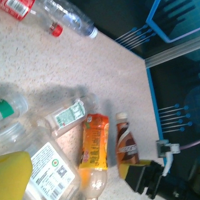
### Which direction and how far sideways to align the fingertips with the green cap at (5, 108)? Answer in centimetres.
left: 17.0 centimetres

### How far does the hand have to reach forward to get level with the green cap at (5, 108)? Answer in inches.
6.1 inches

